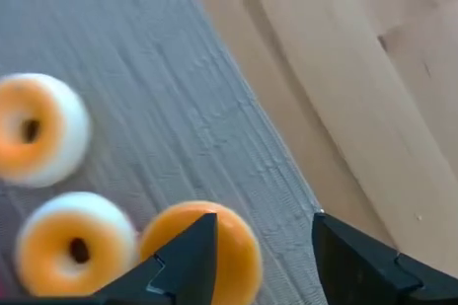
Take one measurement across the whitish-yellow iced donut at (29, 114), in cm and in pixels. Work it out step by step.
Physical size ~ 4.7 cm
Edge pixels: (30, 74), (30, 186)
Size in the image = 186 - 74 = 112 px
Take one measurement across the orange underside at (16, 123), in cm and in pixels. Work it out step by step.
Physical size ~ 3.9 cm
Edge pixels: (16, 79), (16, 174)
Size in the image = 174 - 79 = 95 px
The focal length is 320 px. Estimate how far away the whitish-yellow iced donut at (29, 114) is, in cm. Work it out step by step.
Depth = focal length * physical size / size in the image = 320 * 4.7 / 112 = 13.4 cm
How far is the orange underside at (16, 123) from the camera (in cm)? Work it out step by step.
Depth = focal length * physical size / size in the image = 320 * 3.9 / 95 = 13.1 cm
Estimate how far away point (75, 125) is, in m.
0.131
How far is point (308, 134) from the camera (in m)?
0.141
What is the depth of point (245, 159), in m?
0.143
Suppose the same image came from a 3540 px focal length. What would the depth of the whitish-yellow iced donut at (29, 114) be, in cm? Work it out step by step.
Depth = focal length * physical size / size in the image = 3540 * 4.7 / 112 = 148.6 cm
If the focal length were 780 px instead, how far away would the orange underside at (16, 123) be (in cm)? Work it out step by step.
Depth = focal length * physical size / size in the image = 780 * 3.9 / 95 = 32.0 cm
